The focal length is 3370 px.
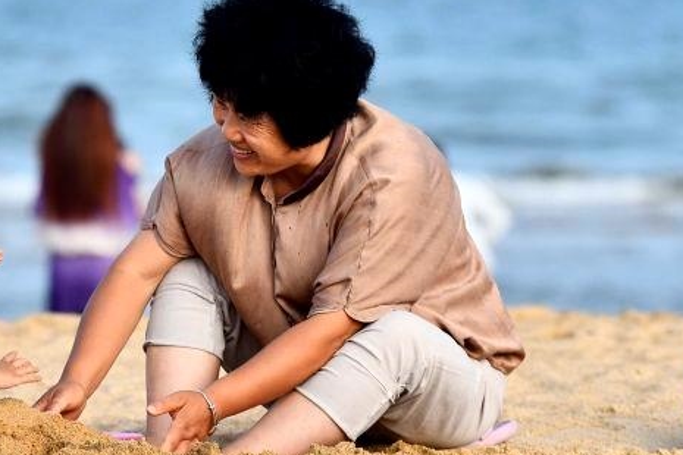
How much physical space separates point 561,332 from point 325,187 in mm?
5327

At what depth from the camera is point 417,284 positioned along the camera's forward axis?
852 cm

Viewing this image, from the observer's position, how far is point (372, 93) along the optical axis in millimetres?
41116

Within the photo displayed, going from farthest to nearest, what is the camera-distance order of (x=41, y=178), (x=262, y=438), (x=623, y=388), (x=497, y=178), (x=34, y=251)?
(x=497, y=178), (x=34, y=251), (x=41, y=178), (x=623, y=388), (x=262, y=438)

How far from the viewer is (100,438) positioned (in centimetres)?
825

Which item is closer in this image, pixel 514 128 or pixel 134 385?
pixel 134 385

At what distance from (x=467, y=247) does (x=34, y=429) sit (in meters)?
1.26

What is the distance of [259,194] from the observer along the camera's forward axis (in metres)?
8.54

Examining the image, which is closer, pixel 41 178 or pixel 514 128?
pixel 41 178

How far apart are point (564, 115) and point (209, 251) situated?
29157mm

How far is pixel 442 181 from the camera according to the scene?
8501mm

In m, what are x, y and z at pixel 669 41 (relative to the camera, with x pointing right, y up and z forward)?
(5.37, 3.05, 55.25)

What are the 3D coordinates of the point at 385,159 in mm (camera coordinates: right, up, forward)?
(109, 169, 8359)

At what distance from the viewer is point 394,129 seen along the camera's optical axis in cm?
853

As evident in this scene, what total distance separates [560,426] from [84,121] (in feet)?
19.0

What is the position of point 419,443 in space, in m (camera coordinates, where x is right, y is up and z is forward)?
(0.21, -0.57, 8.90)

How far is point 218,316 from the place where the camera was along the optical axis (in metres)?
8.90

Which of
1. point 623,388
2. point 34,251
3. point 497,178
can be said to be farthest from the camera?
point 497,178

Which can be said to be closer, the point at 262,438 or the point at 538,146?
the point at 262,438

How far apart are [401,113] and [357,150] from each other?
29.2 m

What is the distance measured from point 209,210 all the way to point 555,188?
2007 centimetres

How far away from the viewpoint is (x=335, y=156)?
8374 millimetres

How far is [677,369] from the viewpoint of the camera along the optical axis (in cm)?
1211
